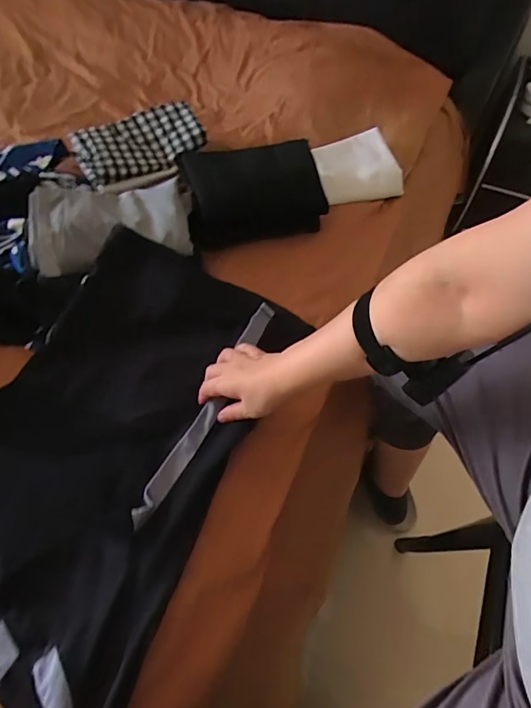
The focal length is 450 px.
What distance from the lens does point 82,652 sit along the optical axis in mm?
429

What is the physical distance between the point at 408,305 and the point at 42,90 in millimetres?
1178

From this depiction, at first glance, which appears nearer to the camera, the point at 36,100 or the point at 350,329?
the point at 350,329

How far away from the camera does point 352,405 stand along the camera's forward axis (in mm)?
741

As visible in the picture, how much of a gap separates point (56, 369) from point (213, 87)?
906 mm

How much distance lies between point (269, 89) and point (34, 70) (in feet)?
2.085

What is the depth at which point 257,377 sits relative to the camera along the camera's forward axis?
528 millimetres

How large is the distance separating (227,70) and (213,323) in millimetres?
860

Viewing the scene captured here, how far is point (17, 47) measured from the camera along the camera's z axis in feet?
3.967

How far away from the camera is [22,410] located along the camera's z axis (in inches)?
22.61

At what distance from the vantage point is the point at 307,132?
1.081m

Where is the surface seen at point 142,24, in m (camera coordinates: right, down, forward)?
(-0.327, -0.876, 1.185)

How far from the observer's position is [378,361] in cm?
42.4

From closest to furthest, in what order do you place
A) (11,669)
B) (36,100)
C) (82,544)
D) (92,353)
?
(11,669) < (82,544) < (92,353) < (36,100)

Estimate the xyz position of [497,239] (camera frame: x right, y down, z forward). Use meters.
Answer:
(0.163, -0.081, 0.313)

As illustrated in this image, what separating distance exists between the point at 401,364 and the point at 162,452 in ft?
1.035

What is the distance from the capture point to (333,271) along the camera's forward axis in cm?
82.5

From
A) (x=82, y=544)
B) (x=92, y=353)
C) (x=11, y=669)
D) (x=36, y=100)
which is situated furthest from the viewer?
(x=36, y=100)

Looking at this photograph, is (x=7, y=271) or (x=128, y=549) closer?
(x=128, y=549)

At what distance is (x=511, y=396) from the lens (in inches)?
21.23

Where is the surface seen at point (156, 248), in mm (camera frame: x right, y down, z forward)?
(-175, -170, 716)

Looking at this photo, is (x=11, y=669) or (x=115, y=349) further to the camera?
(x=115, y=349)

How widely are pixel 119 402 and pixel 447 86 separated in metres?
1.277
